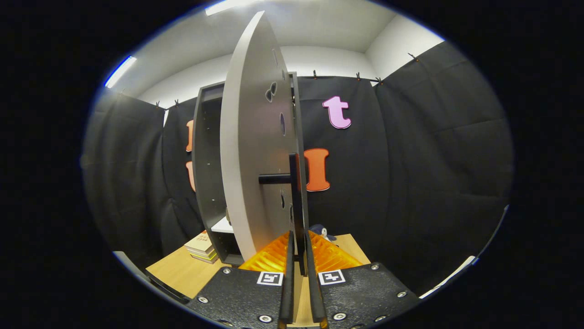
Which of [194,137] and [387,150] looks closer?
[194,137]

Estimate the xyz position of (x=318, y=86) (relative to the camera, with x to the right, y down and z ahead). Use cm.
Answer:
(13.9, -61.7, 81.2)

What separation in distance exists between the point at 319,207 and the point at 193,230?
92.5cm

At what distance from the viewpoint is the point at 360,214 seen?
2.686 ft

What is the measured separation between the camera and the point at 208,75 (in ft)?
3.03

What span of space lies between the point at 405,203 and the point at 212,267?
1.13 metres

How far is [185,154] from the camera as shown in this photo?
834 mm

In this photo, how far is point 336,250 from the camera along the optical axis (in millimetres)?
94

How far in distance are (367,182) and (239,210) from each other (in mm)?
845

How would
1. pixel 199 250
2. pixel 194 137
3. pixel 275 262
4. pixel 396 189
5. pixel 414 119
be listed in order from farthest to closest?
pixel 396 189, pixel 414 119, pixel 199 250, pixel 194 137, pixel 275 262

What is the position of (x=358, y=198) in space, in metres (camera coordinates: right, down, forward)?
(0.368, 0.190, 0.819)

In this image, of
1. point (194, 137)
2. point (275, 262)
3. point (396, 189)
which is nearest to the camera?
point (275, 262)

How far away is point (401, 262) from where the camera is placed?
0.65 metres

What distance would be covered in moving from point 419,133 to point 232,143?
3.018 feet

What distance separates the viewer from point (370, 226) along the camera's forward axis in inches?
31.94

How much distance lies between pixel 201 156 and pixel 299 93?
715mm

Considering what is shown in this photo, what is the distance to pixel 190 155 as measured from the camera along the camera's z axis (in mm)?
832

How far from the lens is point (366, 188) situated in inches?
31.98

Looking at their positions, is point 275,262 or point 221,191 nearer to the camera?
point 275,262

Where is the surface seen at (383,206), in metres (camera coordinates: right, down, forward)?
(0.543, 0.259, 0.799)

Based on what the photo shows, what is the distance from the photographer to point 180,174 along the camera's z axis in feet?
2.72

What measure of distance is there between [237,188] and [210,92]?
51.9 centimetres

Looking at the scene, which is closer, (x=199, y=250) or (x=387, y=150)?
(x=199, y=250)
